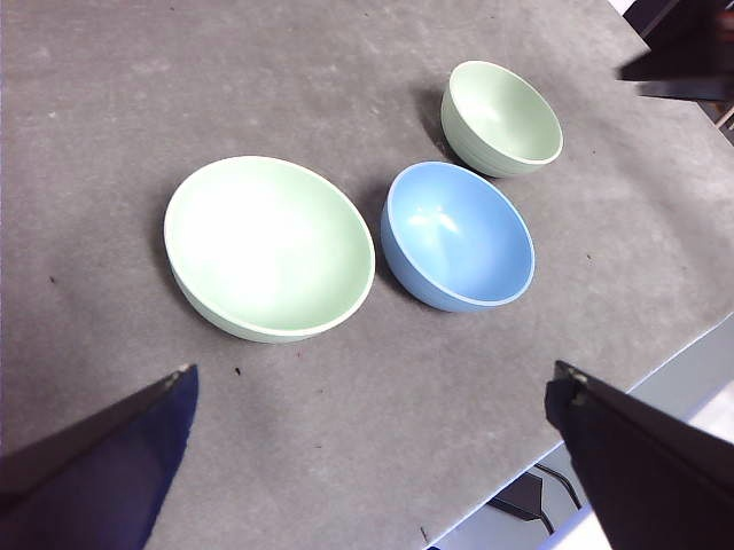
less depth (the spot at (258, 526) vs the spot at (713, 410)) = The spot at (258, 526).
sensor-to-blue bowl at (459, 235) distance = 0.477 meters.
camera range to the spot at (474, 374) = 0.422 meters.
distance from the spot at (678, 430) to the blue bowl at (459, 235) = 0.388 meters.
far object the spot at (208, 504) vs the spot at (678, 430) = The spot at (208, 504).
